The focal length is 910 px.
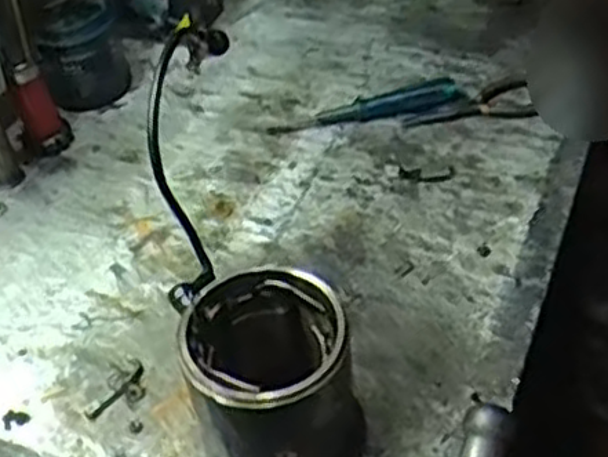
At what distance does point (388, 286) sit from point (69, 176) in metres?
0.360

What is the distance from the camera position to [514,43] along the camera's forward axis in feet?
3.267

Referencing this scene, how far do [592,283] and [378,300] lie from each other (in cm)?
36.3

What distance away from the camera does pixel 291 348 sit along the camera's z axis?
0.653 m

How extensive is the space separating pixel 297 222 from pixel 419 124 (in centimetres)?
18.4

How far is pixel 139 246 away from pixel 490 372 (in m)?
0.344

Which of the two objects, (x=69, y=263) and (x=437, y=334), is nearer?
(x=437, y=334)

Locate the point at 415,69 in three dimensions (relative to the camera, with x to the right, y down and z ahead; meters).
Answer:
(0.123, -0.175, 1.003)

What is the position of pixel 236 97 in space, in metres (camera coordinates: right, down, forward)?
(-0.074, -0.144, 0.999)

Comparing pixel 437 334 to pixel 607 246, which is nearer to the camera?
pixel 437 334

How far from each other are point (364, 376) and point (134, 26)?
21.11 inches

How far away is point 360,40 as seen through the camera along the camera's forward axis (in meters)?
1.075

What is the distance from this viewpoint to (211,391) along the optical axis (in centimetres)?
56.9

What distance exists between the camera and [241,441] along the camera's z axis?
2.066ft

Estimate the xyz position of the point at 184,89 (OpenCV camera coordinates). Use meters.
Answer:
(-0.134, -0.155, 1.012)

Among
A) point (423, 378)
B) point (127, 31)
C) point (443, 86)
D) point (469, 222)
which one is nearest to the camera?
point (423, 378)

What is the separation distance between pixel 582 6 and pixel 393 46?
210 mm

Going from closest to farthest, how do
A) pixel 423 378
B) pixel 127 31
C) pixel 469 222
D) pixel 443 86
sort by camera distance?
pixel 423 378 < pixel 469 222 < pixel 443 86 < pixel 127 31

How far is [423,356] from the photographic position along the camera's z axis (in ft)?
2.401

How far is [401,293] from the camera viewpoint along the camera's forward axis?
2.557 ft

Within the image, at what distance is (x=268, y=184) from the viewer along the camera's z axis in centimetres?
89.3

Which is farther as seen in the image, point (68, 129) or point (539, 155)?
point (68, 129)

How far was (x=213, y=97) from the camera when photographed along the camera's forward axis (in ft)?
3.277
